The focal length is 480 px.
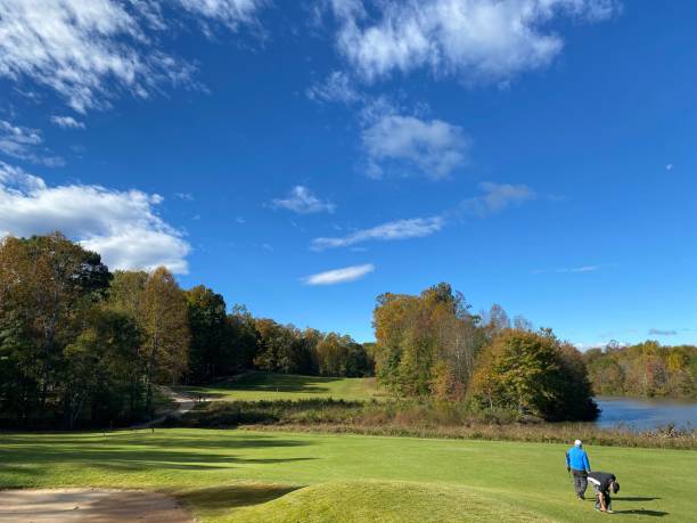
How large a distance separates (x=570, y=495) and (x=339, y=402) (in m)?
44.6

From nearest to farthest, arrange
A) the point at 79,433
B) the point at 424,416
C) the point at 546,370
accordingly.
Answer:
the point at 79,433
the point at 424,416
the point at 546,370

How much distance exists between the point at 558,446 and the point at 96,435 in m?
29.0

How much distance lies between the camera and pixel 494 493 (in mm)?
11719

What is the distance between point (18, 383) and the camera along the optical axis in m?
35.5

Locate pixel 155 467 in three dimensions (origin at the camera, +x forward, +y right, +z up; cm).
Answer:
(1586, -643, -687)

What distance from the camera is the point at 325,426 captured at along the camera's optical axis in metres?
40.2

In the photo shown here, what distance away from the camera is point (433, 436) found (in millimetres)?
34000

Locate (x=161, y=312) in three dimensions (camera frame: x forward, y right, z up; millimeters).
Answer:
(48344, -19029, -5205)

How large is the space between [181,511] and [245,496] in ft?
5.19

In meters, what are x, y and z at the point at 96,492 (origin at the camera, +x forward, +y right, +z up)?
(12.88, -6.82, -6.25)

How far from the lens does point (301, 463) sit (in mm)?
18984

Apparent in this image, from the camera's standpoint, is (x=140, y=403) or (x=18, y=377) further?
(x=140, y=403)

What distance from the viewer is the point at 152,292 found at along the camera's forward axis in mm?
49406

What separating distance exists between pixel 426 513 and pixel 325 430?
107 ft

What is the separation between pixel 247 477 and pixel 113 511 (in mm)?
4078

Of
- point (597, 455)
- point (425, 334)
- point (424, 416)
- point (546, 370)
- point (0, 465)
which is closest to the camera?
point (0, 465)

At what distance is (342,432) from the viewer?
1517 inches

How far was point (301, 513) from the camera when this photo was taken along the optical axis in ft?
27.0

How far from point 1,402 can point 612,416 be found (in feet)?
209

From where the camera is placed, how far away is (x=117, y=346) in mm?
40250

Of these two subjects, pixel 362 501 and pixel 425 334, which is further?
pixel 425 334

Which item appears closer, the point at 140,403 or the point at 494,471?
the point at 494,471
